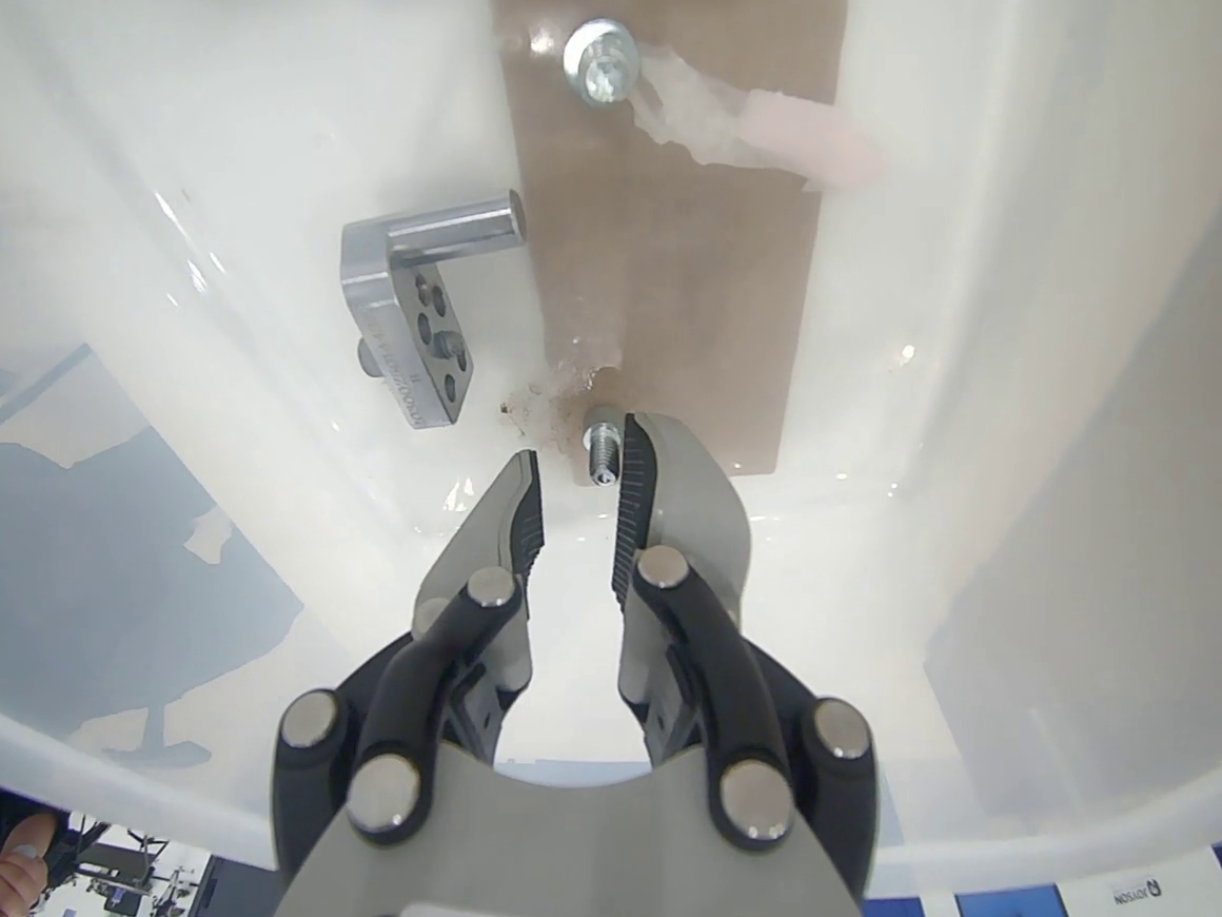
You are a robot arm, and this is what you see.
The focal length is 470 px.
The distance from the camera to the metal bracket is 9.9cm.
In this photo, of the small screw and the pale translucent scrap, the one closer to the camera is the pale translucent scrap.
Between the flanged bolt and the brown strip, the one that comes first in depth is the flanged bolt.
